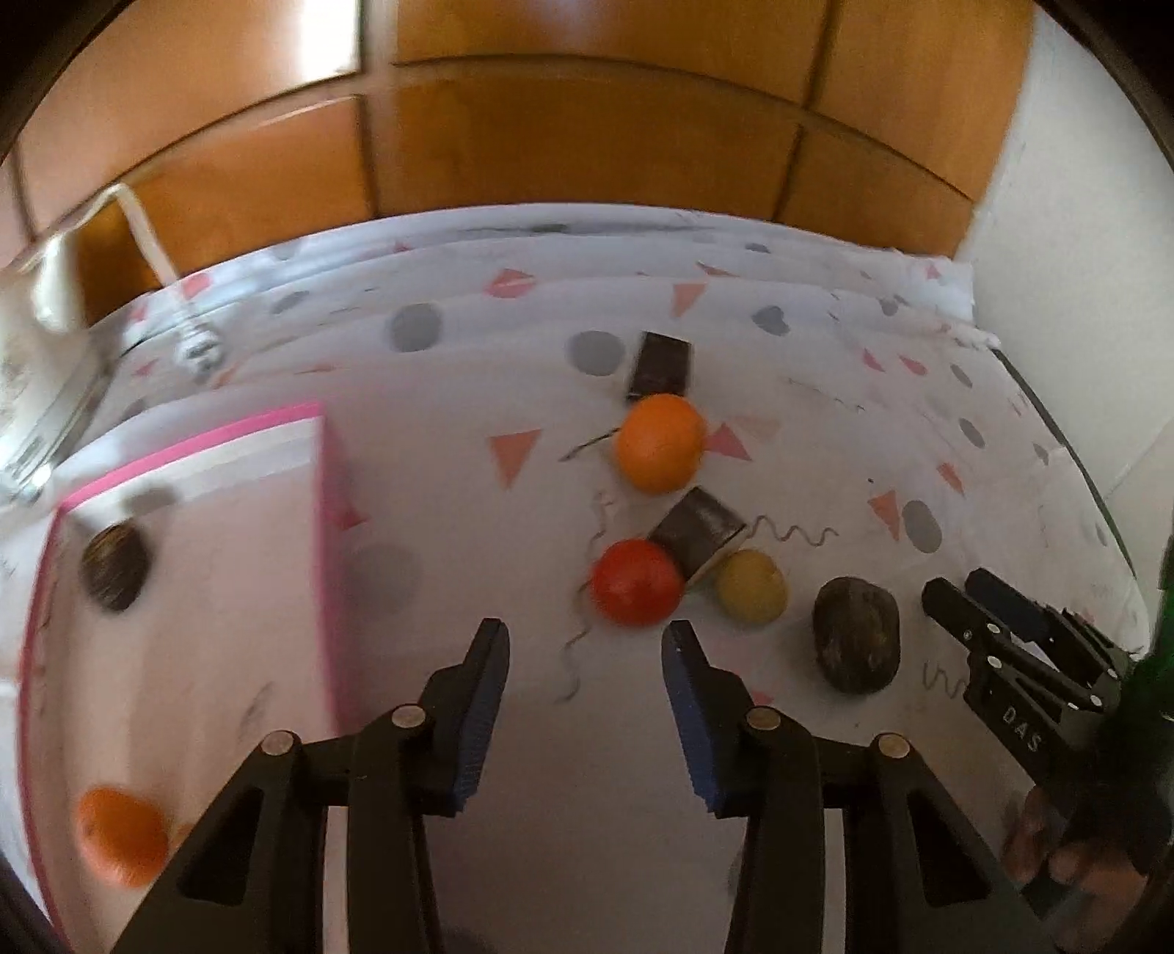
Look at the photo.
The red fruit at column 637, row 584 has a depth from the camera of 0.142 meters.
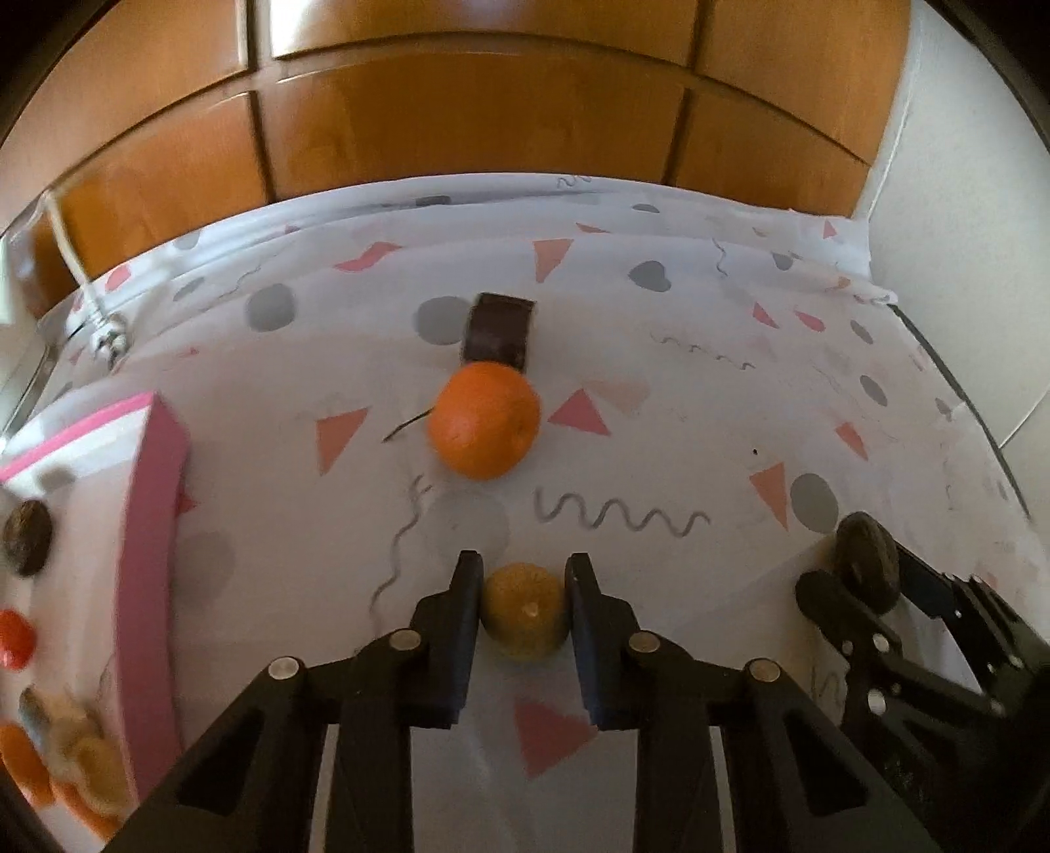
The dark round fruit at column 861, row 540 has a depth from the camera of 0.115 meters.
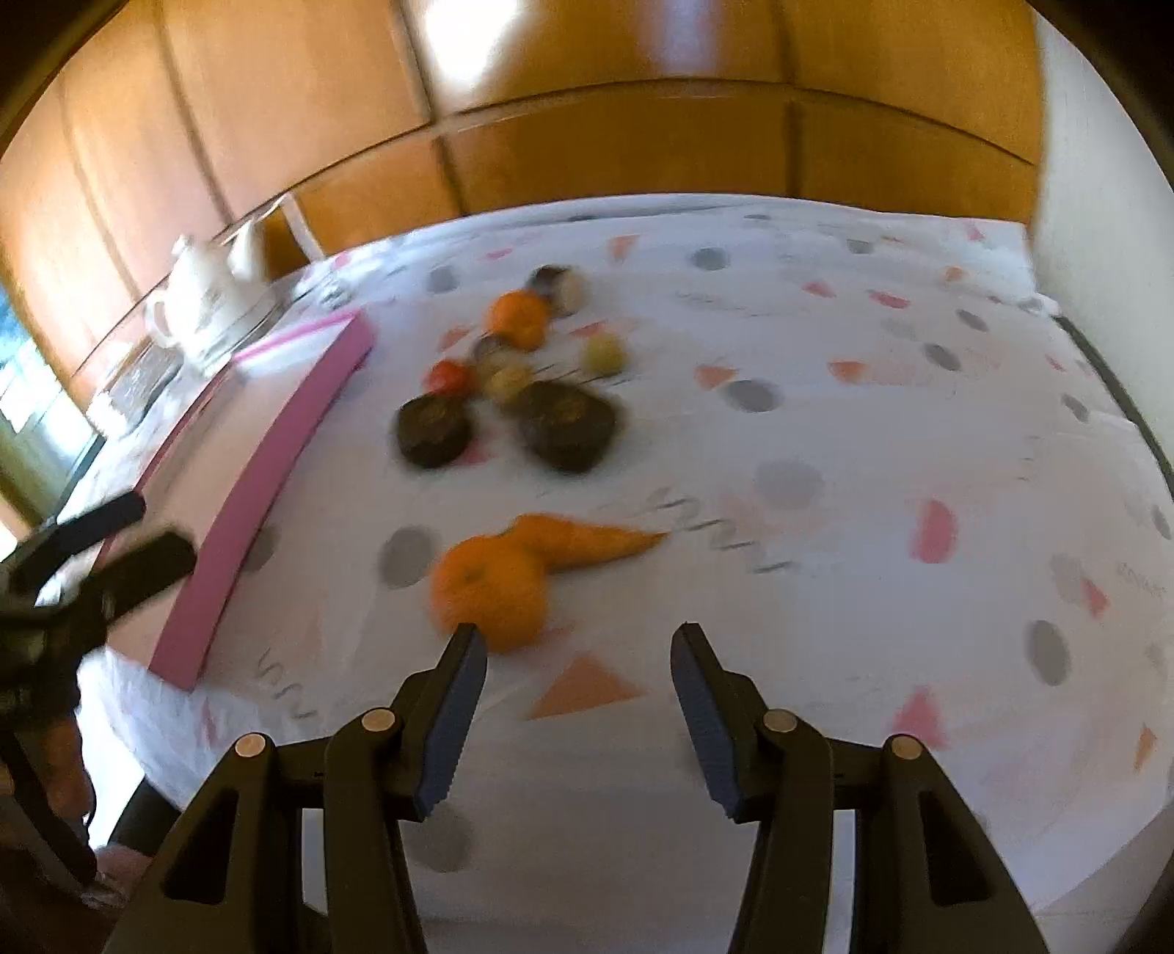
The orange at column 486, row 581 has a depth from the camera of 0.134 meters.
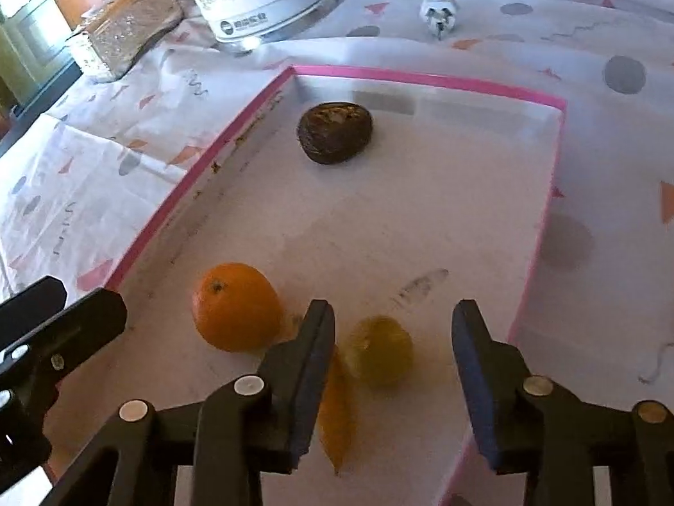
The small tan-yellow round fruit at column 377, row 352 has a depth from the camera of 0.134 meters.
